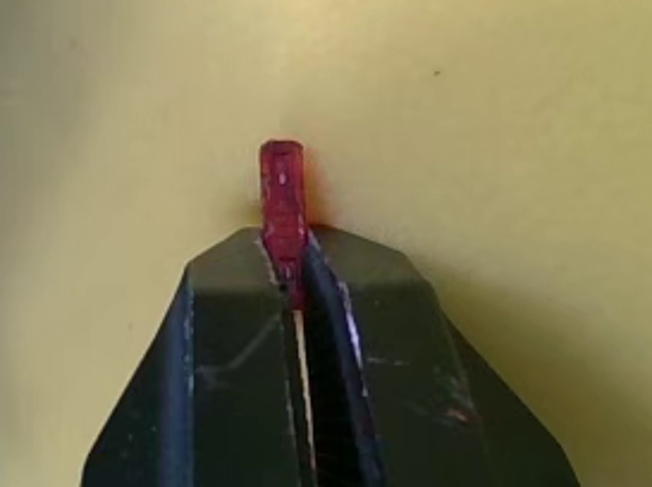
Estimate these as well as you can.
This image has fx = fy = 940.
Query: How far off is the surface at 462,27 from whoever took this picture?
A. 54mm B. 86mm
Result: B
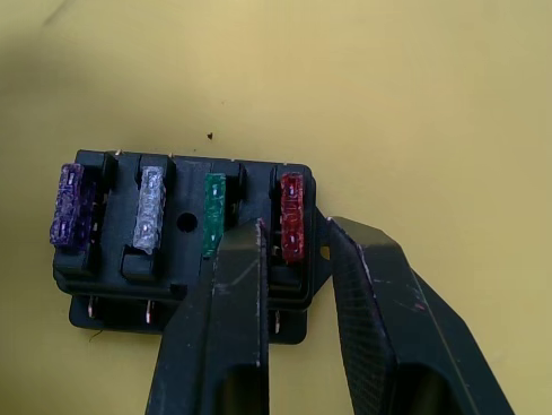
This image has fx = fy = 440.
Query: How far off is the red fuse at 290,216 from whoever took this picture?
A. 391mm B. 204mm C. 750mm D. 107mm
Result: D
